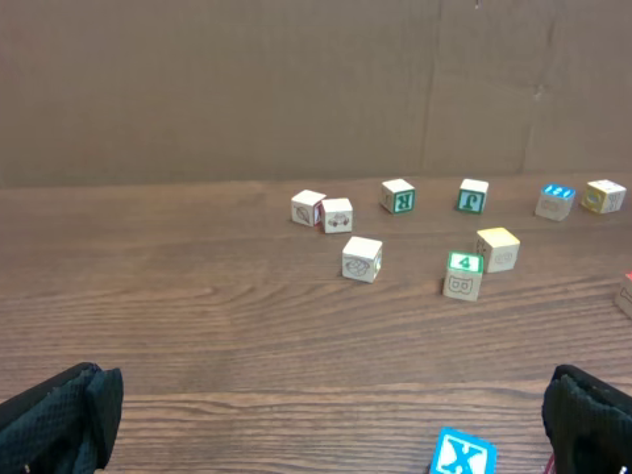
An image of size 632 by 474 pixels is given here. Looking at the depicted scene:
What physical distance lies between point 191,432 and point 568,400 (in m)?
0.244

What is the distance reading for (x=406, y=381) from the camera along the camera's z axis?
302mm

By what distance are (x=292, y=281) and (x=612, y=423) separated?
0.344 meters

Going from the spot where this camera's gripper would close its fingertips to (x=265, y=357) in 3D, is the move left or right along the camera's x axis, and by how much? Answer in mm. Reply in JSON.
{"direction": "left", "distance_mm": 38}

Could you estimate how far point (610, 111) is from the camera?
58.1 cm

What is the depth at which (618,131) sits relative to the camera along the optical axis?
595mm

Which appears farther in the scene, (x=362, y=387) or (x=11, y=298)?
(x=11, y=298)

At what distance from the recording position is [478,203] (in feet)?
1.670

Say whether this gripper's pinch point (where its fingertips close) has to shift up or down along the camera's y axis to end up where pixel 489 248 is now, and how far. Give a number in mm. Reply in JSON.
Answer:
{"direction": "up", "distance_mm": 23}

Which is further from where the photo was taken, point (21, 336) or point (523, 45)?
point (523, 45)

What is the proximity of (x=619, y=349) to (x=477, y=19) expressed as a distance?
409 mm

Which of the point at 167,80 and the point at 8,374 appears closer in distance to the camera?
the point at 8,374

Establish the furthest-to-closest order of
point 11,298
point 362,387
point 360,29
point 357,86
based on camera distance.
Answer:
point 357,86 > point 360,29 > point 11,298 > point 362,387

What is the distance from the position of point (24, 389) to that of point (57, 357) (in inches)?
1.22

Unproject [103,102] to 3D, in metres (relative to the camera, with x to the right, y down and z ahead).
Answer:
(-0.294, -0.186, 0.588)

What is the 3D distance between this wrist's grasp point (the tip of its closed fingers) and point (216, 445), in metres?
0.201

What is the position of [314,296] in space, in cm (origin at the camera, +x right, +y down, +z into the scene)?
(-0.2, 5.4, 38.5)

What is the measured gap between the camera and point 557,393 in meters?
0.088

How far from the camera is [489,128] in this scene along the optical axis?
23.33 inches

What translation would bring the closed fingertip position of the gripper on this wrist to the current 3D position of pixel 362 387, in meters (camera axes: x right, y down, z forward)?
(0.033, 0.071, 0.202)

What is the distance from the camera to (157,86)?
22.59 inches

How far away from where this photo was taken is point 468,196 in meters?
0.509

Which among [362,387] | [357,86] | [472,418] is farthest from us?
[357,86]

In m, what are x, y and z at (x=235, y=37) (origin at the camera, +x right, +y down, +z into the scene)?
(-0.103, -0.252, 0.540)

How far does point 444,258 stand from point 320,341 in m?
0.170

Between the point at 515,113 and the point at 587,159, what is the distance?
0.139 meters

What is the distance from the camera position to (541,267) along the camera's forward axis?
417mm
